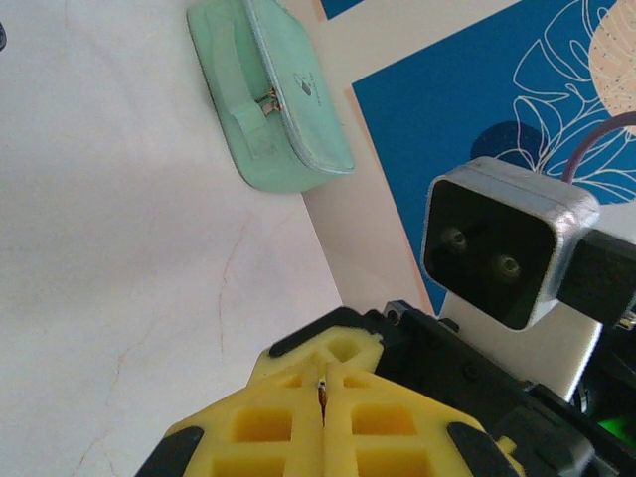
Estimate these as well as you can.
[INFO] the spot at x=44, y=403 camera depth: 21cm
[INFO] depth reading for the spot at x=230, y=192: 45cm
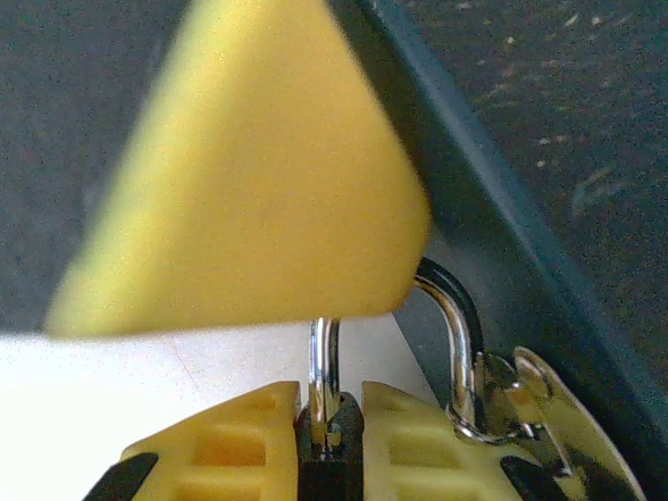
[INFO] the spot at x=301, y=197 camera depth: 4cm
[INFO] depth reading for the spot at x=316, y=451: 7cm
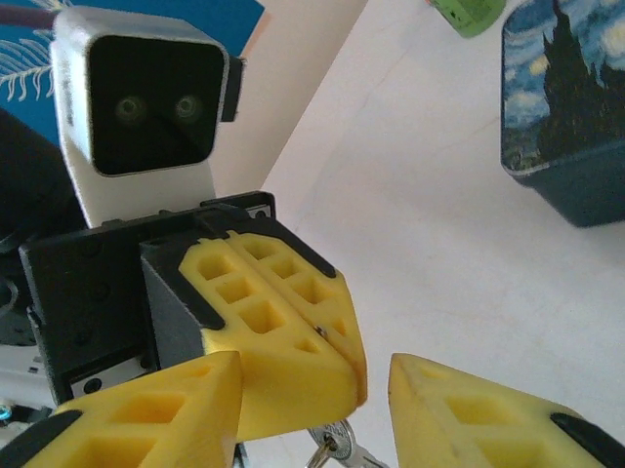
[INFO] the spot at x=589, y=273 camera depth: 22cm
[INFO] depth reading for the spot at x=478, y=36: 38cm
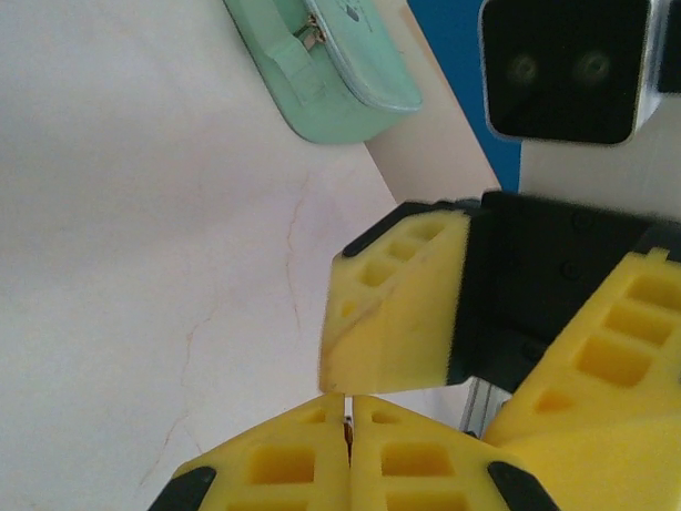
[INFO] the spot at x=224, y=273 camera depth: 31cm
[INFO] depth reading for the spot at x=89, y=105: 28cm
